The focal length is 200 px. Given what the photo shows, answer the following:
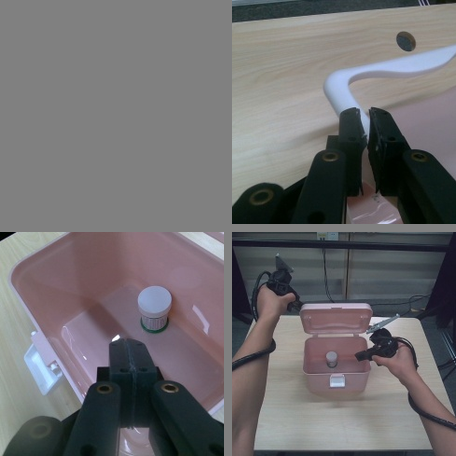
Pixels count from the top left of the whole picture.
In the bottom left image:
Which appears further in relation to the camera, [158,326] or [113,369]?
[158,326]

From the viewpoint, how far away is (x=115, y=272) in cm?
29.4

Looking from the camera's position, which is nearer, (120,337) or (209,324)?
(209,324)

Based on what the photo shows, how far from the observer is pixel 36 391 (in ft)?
0.916

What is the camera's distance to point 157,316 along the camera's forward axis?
0.243m

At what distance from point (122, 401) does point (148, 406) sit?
0.41 inches

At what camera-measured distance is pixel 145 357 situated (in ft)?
0.297

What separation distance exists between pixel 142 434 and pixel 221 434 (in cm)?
19.7

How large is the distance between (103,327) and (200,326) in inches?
5.14

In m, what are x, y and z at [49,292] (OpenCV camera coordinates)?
(-0.080, -0.066, 0.255)

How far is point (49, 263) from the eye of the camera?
0.228 m

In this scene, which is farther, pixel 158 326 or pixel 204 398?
pixel 158 326

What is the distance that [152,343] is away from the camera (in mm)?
279

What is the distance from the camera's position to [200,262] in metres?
0.201

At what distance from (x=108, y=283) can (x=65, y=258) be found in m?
0.086

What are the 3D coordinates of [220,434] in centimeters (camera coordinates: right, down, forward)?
(2.8, 2.3, 5.2)

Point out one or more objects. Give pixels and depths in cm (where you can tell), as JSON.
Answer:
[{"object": "box", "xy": [27, 302]}, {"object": "white latch", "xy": [42, 367]}, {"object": "white cap", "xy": [154, 306], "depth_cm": 24.0}]

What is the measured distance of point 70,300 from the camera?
0.287 m
